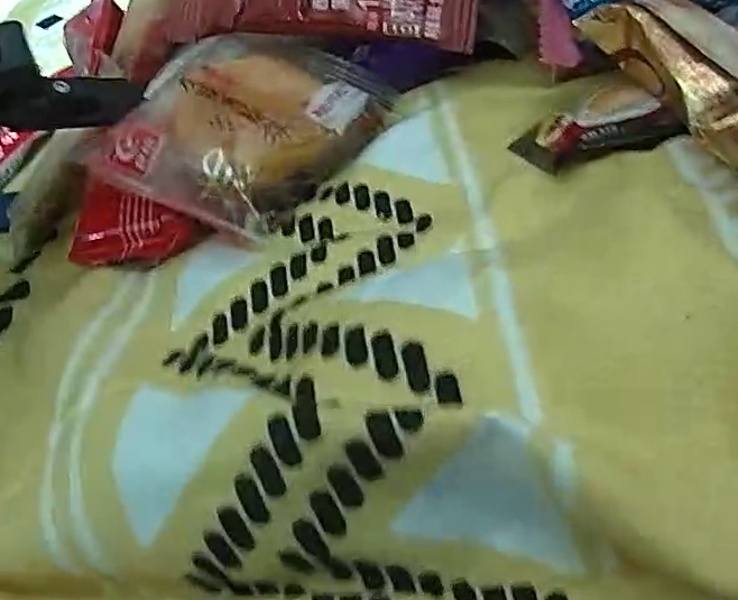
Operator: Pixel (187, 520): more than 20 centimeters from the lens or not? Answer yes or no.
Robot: no
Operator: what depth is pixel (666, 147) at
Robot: Approximately 16.5 centimeters.
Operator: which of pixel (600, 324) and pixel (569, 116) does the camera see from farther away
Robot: Pixel (569, 116) is the more distant one.
